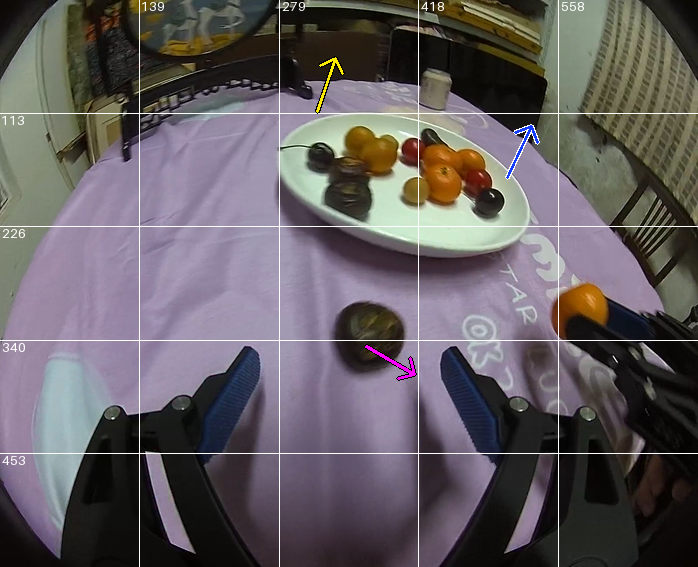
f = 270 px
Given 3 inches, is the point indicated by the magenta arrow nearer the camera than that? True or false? false
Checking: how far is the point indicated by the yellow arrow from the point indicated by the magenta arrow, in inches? The 3D distance between the point indicated by the yellow arrow and the point indicated by the magenta arrow comes to 49.2 inches.
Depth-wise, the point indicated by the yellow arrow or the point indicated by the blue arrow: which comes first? In the comparison between the point indicated by the yellow arrow and the point indicated by the blue arrow, the closer to the camera is the point indicated by the yellow arrow.
